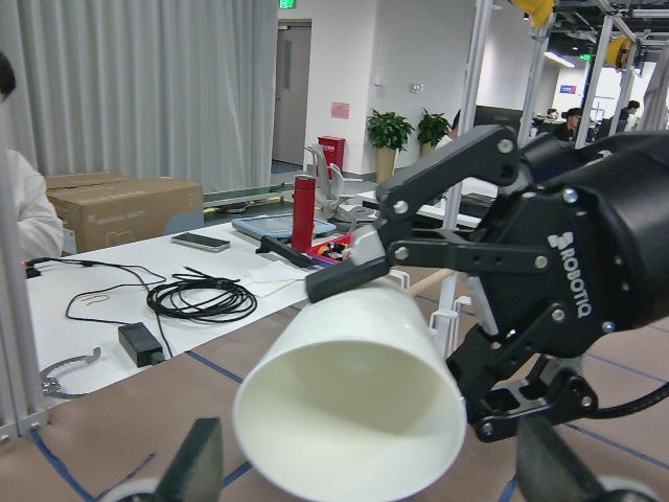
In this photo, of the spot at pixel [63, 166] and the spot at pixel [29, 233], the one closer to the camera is the spot at pixel [29, 233].
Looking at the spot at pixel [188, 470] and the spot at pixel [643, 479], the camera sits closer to the spot at pixel [188, 470].
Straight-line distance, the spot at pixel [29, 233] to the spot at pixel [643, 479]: 140.8 cm.
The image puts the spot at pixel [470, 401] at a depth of 26.6 cm.
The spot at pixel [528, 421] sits 14.1 cm from the camera.
